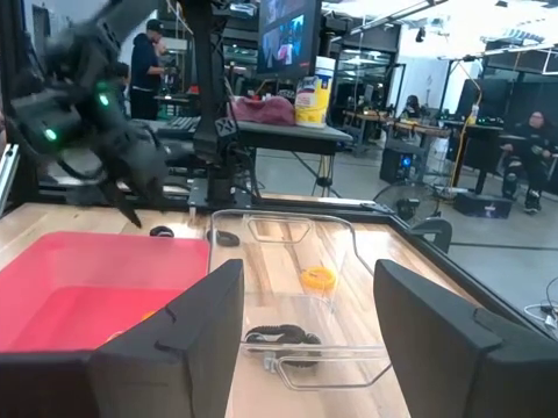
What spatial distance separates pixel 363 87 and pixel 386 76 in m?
0.343

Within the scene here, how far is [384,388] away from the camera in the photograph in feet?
1.158

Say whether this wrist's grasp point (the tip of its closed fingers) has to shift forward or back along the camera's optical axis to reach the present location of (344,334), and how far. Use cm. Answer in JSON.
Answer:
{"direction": "forward", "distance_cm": 31.4}

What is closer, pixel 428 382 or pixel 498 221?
pixel 428 382

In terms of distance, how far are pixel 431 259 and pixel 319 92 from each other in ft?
2.275

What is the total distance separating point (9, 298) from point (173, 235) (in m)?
0.292

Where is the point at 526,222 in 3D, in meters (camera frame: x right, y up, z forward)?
(2.691, -0.147, 4.071)

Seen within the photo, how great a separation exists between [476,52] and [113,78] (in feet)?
18.233

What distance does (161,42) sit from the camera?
12.161 feet

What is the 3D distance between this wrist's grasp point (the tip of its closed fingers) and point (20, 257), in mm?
368

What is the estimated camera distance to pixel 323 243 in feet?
2.217

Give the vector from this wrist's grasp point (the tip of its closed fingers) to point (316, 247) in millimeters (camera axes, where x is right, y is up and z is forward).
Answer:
(55, -48, 540)

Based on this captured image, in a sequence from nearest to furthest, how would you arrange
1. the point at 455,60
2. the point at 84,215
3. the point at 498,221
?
the point at 84,215
the point at 498,221
the point at 455,60

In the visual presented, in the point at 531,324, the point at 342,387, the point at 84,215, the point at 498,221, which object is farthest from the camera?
the point at 498,221

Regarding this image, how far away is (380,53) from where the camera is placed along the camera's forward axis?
5.212 m

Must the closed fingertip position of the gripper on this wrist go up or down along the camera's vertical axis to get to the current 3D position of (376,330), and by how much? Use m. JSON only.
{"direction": "down", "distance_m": 0.123}

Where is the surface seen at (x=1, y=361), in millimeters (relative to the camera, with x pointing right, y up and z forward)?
(-25, -14, 34)

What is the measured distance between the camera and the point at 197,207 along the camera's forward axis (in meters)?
0.735

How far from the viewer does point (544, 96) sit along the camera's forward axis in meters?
4.069

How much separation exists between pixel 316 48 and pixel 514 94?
4.230m

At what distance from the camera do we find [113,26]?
0.484 meters

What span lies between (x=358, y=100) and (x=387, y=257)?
502.3 centimetres

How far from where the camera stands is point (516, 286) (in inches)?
101.59

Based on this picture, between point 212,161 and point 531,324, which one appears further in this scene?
point 212,161

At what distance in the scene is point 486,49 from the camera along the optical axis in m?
4.856

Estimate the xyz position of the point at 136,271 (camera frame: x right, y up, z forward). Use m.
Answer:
(-0.171, -0.075, 0.450)

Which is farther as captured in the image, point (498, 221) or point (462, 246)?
point (498, 221)
